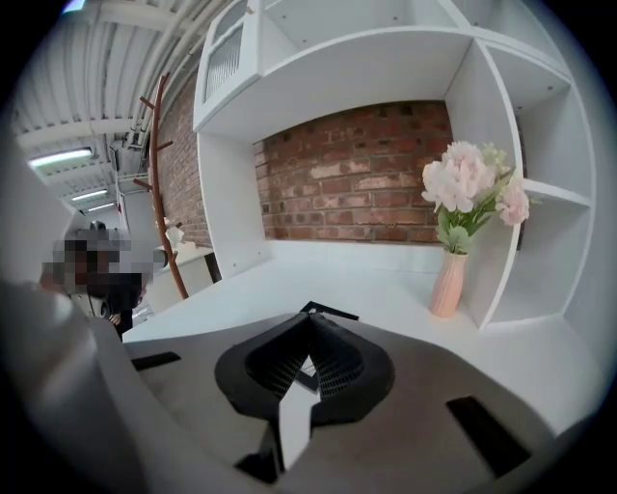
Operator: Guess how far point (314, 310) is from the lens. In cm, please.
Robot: 30.3 centimeters.
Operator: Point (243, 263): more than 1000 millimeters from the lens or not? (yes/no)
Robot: No.
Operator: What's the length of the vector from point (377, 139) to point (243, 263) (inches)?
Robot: 26.1 inches.
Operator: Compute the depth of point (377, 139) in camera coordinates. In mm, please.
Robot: 400 millimeters.
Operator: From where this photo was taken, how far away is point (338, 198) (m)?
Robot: 0.524 meters.
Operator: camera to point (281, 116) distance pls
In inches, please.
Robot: 14.6 inches.
